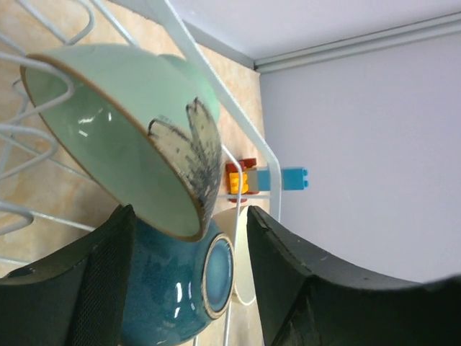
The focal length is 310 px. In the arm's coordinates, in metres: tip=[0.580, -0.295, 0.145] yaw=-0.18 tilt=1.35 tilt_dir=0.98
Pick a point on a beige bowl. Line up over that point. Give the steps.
Beige bowl: pixel (244, 295)
Where the gripper would land: (191, 213)
Gap right in the image ≈ 0.245 m
Gap up in the image ≈ -0.071 m
Image right, in the arm's axes = (cos(yaw), sin(yaw)) = (cos(-0.18), sin(-0.18)) = (0.984, -0.179)
Image up, in the arm's axes = (-sin(yaw), cos(yaw)) = (0.179, 0.984)
Move = gap right × image right + gap up × image up = 0.245 × (0.984, -0.179) + (-0.071) × (0.179, 0.984) = (0.228, -0.114) m
Goal = tip + move = (0.580, -0.295) + (0.228, -0.114) = (0.808, -0.409) m
Distance to move = √(0.228² + (-0.114)²) = 0.255 m
Lined up already (within 0.02 m)? 0.255 ≥ 0.02, so no
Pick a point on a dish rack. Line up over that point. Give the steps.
Dish rack: pixel (196, 58)
Where the gripper would land: (191, 213)
Gap right in the image ≈ 0.002 m
Gap up in the image ≈ 0.085 m
Image right, in the arm's axes = (cos(yaw), sin(yaw)) = (cos(-0.18), sin(-0.18)) = (0.984, -0.179)
Image up, in the arm's axes = (-sin(yaw), cos(yaw)) = (0.179, 0.984)
Move = gap right × image right + gap up × image up = 0.002 × (0.984, -0.179) + 0.085 × (0.179, 0.984) = (0.017, 0.083) m
Goal = tip + move = (0.580, -0.295) + (0.017, 0.083) = (0.597, -0.212) m
Distance to move = √(0.017² + 0.083²) = 0.085 m
Lined up already (within 0.02 m)? 0.085 ≥ 0.02, so no
